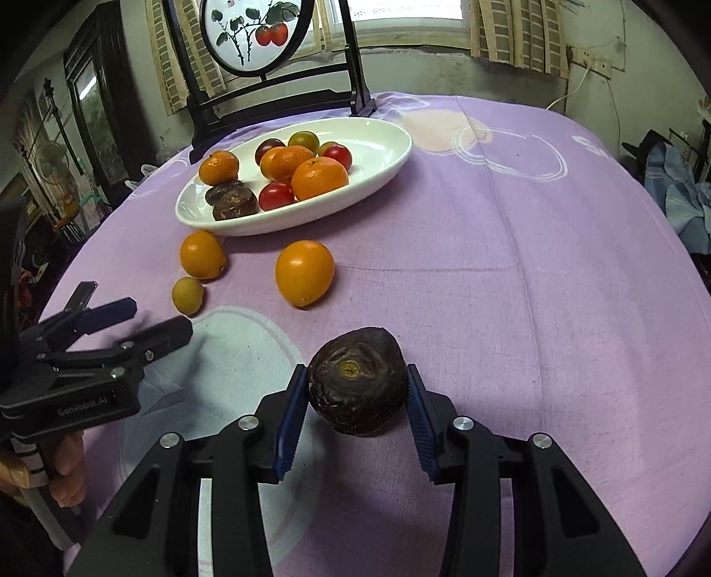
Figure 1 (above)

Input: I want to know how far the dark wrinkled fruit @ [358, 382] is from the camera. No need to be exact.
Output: about 4 inches
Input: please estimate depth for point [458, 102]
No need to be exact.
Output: about 15 inches
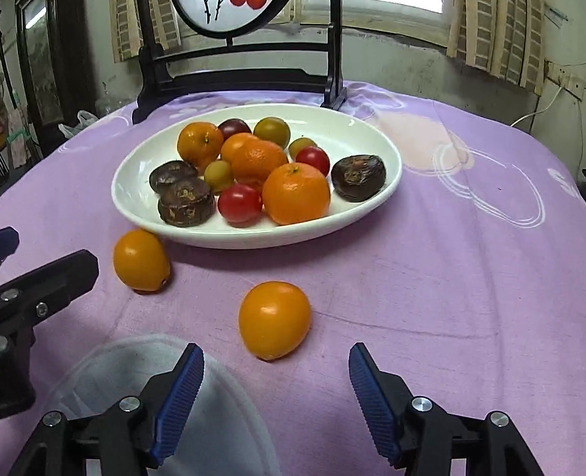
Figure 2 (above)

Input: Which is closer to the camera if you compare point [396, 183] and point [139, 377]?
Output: point [139, 377]
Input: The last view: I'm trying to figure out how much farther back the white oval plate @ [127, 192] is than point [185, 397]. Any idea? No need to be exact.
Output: about 5 inches
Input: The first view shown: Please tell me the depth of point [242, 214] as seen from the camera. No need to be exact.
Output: about 8 inches
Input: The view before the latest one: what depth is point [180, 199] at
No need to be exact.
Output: about 9 inches
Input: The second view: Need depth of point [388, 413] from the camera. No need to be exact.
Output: about 3 inches
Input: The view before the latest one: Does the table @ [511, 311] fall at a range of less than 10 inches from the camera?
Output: yep
